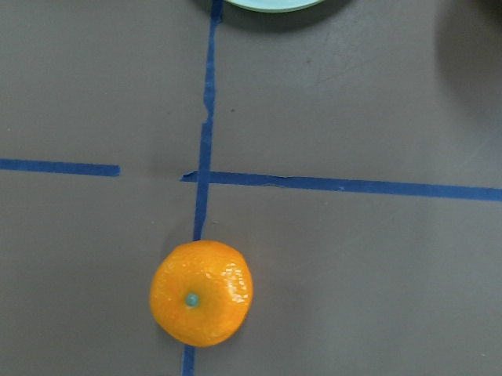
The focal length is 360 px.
**Looking at the picture, what's the actual width of the orange in cm? Leave out the unit.**
6.9

